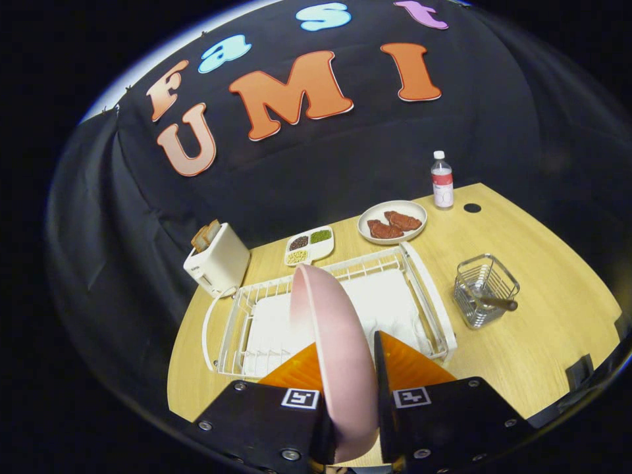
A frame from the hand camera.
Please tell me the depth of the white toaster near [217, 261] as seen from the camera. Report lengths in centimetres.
52.2 centimetres
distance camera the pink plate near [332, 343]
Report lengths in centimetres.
8.4 centimetres
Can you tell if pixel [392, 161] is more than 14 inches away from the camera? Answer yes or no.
yes
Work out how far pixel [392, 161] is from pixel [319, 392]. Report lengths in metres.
0.698 metres
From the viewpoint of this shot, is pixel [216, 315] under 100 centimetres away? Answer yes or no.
yes
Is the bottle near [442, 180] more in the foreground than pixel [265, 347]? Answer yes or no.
no
